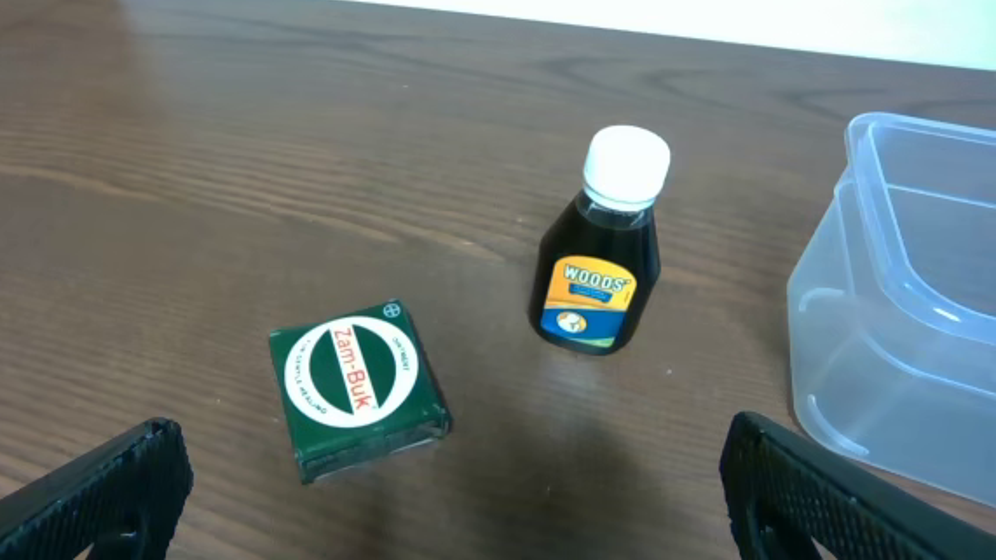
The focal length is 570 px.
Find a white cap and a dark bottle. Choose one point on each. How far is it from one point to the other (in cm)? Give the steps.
White cap: at (630, 152), depth ≈ 21.5 cm
Dark bottle: at (599, 248), depth ≈ 23.6 cm
Offset across the image ≈ 3.7 cm
Depth offset = 23.6 - 21.5 = 2.1 cm
Total distance = √(offset across the image² + depth offset²) = √(3.7² + 2.1²) = 4.3 cm
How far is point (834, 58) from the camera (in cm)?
52.7
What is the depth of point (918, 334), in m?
0.18
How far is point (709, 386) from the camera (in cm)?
26.8
